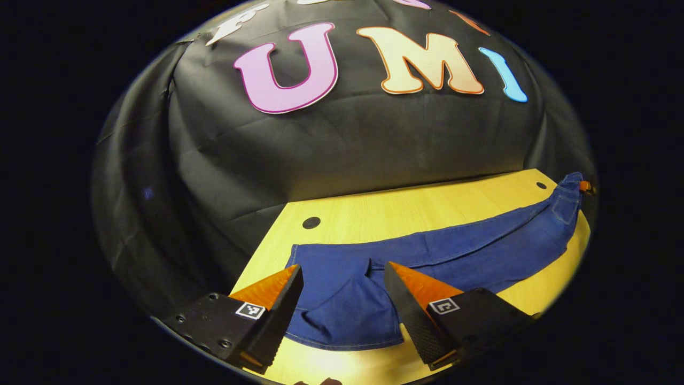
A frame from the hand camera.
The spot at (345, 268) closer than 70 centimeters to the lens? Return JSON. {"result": true}
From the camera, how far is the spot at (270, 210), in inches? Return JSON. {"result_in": 24.1}
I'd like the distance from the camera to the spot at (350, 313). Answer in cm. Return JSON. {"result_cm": 21.7}
